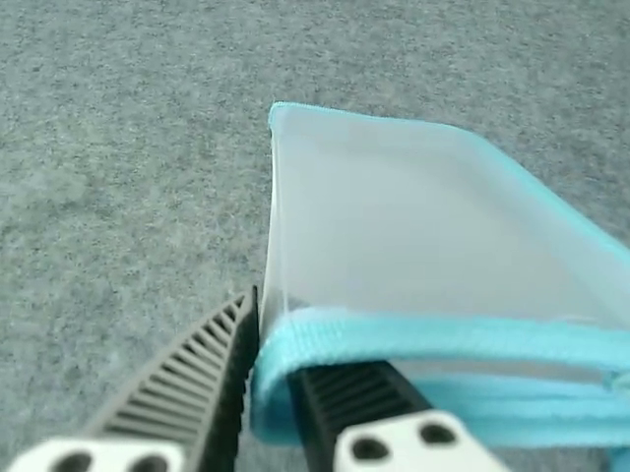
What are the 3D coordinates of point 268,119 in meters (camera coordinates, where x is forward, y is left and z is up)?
(0.260, 0.026, 0.070)

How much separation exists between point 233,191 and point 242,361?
0.471ft

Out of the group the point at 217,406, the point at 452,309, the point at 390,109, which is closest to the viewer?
the point at 217,406

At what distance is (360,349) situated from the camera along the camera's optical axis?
0.324 ft

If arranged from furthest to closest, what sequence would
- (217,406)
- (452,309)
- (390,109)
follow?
1. (390,109)
2. (452,309)
3. (217,406)

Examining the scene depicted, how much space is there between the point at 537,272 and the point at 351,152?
0.11 meters

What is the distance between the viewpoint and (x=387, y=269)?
0.676 feet

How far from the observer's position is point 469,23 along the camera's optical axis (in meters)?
0.30

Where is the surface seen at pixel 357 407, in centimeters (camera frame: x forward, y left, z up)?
(8.7, -0.9, -3.3)

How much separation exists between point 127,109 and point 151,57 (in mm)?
43

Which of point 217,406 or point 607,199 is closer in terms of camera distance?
point 217,406

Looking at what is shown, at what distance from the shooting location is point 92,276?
21.4cm

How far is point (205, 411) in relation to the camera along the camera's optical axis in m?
0.08

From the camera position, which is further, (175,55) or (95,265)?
(175,55)

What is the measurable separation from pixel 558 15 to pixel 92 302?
0.35 meters

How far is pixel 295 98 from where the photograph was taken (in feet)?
0.88

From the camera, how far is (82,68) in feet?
0.90

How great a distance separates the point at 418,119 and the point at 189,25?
0.16m

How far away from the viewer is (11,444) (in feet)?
0.59

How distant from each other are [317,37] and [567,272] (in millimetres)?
207

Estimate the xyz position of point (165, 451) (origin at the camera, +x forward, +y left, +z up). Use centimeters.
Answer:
(7.0, 2.3, -3.3)

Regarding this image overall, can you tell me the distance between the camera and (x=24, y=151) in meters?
0.24
